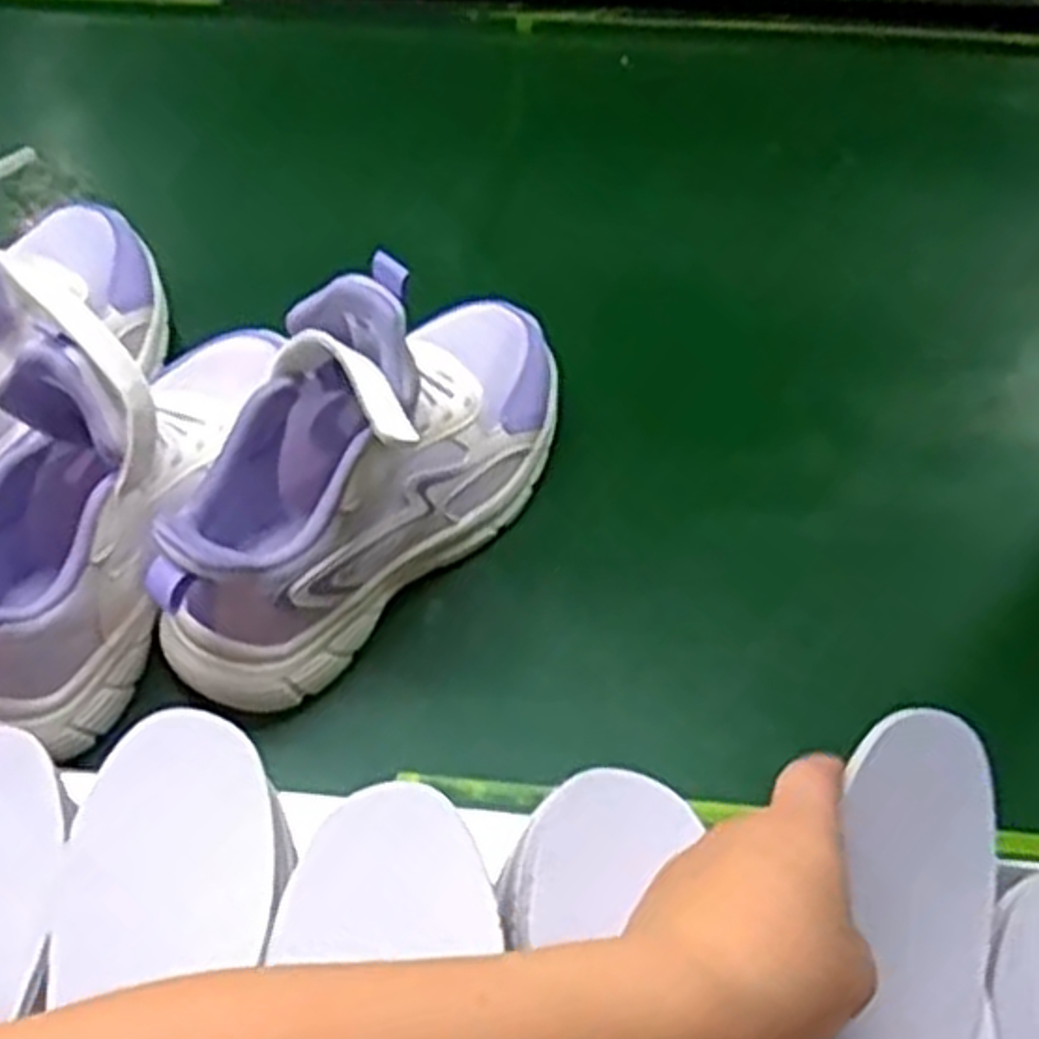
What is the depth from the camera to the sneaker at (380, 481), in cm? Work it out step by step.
Edges: (481, 301), (229, 710)
True size across the view ≈ 21.4 cm
Apparent size = √((481 − 229)² + (710 − 301)²) = 480 px
Focal length ≈ 1230 px
Distance from the camera = focal length × true size ÷ apparent size = 1230 × 21.4 ÷ 480 = 54.8 cm
